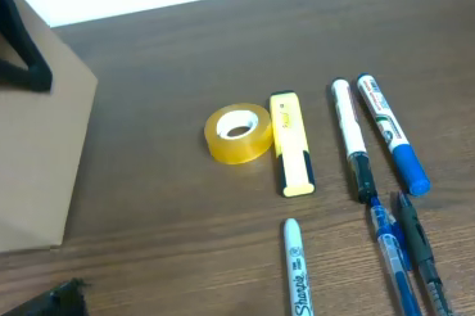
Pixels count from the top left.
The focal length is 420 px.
Operator: Order the Sharpie pen at x=345, y=112 and the blue pen at x=406, y=159 by distance to the camera: which is closest?
Robot: The blue pen.
Operator: How far should the jaws open to grab the tape roll? Answer in centimetres. Round it.
Robot: 6 centimetres.
Operator: Estimate the distance from the camera to the tape roll. Answer in centimetres. Round it.
Robot: 33 centimetres.
